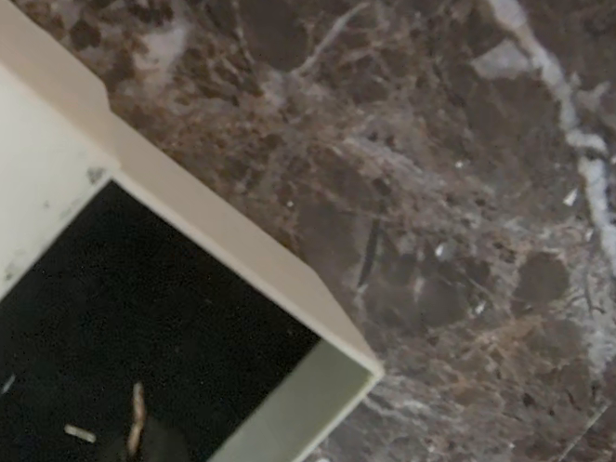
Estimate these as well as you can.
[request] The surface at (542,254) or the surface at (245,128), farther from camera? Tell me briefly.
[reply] The surface at (542,254) sits farther back.
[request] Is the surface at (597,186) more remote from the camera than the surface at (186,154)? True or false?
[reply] true
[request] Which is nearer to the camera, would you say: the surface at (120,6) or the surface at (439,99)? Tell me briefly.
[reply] It looks like the surface at (120,6) is nearer.
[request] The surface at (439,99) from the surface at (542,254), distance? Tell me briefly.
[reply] About 53 millimetres apart.
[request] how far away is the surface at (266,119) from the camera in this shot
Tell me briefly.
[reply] It's roughly 132 millimetres from the lens.
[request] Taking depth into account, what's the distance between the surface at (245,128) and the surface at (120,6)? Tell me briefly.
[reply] Around 36 millimetres, point to point.
